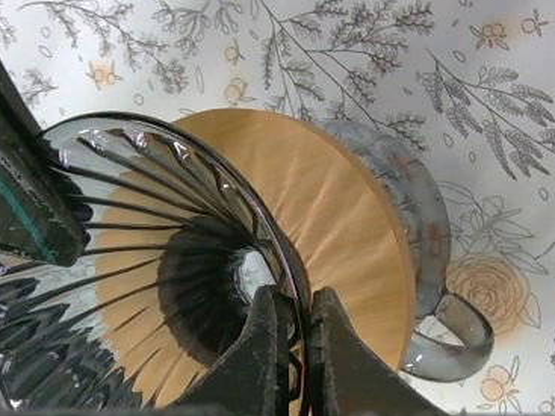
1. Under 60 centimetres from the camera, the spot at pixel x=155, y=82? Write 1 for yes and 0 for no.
1
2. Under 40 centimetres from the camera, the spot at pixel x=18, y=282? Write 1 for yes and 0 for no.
1
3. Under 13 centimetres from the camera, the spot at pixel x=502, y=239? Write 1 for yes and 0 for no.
0
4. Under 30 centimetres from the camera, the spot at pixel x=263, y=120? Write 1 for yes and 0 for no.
1
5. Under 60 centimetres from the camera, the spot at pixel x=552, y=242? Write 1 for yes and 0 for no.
1
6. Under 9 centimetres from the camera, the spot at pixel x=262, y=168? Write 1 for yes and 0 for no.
0
